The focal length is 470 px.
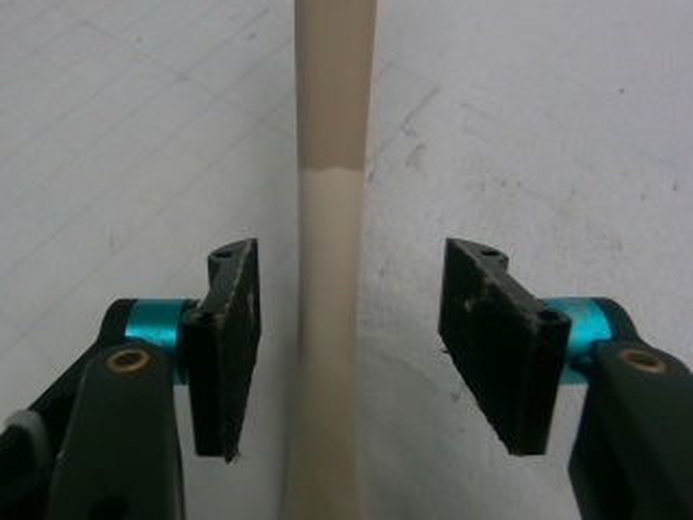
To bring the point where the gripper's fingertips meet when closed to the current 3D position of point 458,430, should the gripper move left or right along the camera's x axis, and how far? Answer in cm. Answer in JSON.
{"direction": "right", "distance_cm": 2.6}

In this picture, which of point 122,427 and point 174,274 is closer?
point 122,427

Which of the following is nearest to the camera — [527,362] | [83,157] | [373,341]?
[527,362]

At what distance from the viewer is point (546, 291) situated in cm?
12.5

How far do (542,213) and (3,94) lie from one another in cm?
18.7

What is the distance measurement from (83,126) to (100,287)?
2.54 inches

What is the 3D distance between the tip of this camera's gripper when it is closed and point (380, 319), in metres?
0.015

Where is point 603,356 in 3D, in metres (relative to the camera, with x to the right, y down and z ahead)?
(0.036, 0.014, 0.069)

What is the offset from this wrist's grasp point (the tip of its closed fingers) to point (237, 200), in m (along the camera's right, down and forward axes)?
(-0.031, -0.024, 0.025)

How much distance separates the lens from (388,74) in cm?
16.6

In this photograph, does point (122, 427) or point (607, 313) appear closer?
point (122, 427)

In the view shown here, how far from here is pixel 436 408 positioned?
0.110 meters

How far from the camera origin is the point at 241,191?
0.139 m

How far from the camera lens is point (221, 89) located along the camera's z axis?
6.35 inches

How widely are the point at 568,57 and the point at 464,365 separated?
0.427 ft

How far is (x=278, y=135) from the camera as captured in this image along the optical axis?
0.151 metres

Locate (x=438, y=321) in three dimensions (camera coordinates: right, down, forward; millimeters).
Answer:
(23, 15, 120)

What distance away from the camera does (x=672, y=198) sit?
141mm

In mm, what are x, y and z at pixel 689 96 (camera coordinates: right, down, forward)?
(110, -53, 162)

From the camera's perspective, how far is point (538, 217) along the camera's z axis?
137mm

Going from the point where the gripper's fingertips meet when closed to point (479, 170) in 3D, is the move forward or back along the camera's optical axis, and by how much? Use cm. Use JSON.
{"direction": "forward", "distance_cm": 3.3}

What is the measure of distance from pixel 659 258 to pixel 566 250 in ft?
0.077

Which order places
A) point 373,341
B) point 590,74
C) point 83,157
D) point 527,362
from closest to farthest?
point 527,362 → point 373,341 → point 83,157 → point 590,74

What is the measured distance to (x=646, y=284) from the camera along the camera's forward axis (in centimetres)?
12.7

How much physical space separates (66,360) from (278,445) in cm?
5.8

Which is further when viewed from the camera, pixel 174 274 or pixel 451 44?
pixel 451 44

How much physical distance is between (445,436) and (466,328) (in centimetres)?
3.1
